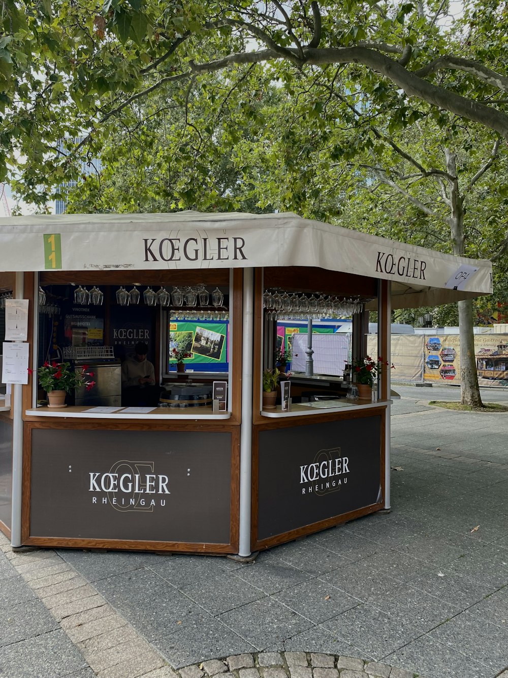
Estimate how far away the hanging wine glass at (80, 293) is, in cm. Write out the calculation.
Edge pixels: (80, 285), (80, 304)
Actual size ≈ 18.5 cm
Apparent size = 304 - 285 = 19 px
Focal length ≈ 480 px
Distance = focal length * actual size / apparent size = 480 * 18.5 / 19 = 467.4 cm
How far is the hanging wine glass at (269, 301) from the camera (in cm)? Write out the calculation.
Edge pixels: (268, 289), (268, 310)
Actual size ≈ 21.1 cm
Apparent size = 310 - 289 = 21 px
Distance = focal length * actual size / apparent size = 480 * 21.1 / 21 = 482.3 cm
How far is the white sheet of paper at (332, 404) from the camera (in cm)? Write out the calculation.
Edge pixels: (307, 404), (352, 404)
Actual size ≈ 42.2 cm
Apparent size = 352 - 307 = 45 px
Distance = focal length * actual size / apparent size = 480 * 42.2 / 45 = 450.1 cm
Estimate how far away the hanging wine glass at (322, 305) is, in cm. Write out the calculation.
Edge pixels: (321, 294), (322, 317)
Actual size ≈ 26.9 cm
Apparent size = sqrt((322 - 321)^2 + (317 - 294)^2) = 23 px
Distance = focal length * actual size / apparent size = 480 * 26.9 / 23 = 561.4 cm
